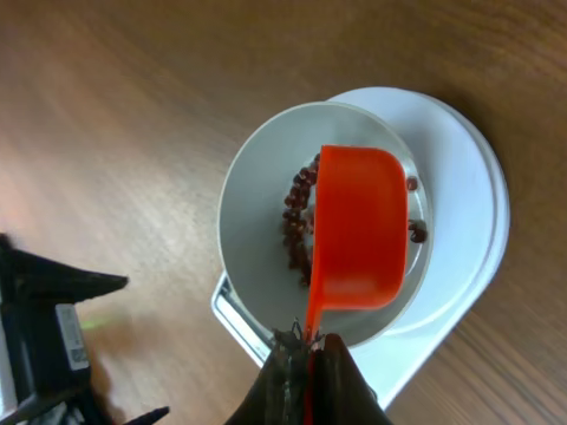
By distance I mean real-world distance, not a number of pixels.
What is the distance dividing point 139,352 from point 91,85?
12.26 inches

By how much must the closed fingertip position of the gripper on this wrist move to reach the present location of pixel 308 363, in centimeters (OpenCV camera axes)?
(-0.3, -0.3, -1.5)

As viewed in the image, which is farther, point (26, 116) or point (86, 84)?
point (26, 116)

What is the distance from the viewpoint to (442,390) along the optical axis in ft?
0.745

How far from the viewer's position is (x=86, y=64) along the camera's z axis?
1.573 feet

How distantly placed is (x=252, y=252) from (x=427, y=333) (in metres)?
0.112

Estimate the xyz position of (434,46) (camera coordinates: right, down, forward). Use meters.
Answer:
(0.096, -0.106, 0.236)

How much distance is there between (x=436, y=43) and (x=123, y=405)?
45.0 cm

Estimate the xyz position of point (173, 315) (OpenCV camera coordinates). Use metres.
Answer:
(-0.104, 0.099, 0.376)

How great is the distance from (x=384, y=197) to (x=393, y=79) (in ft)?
0.522

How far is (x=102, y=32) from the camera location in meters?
0.461

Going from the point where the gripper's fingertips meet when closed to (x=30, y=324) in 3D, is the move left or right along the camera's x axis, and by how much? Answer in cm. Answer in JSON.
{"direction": "left", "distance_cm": 11.0}

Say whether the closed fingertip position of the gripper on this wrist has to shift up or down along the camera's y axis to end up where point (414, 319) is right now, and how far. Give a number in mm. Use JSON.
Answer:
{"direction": "down", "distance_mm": 24}

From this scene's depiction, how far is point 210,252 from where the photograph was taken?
13.69 inches

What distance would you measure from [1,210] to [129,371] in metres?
0.367

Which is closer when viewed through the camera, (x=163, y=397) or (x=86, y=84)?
(x=163, y=397)

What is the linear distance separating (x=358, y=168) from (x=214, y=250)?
240 millimetres

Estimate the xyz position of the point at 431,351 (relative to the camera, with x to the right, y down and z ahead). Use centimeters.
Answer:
(8.5, 8.0, 21.3)

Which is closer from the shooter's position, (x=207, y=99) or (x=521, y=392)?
(x=521, y=392)

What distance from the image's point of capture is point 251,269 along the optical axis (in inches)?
8.90

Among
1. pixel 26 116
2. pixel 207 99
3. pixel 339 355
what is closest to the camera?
pixel 339 355

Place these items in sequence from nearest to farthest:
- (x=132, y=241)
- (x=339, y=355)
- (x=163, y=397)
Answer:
(x=339, y=355) → (x=163, y=397) → (x=132, y=241)

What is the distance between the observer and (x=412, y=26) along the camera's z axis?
0.802 feet

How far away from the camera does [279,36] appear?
0.309 metres

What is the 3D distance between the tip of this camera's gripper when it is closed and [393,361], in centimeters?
15.1

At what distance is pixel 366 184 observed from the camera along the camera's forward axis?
0.123 metres

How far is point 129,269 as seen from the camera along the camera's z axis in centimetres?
41.8
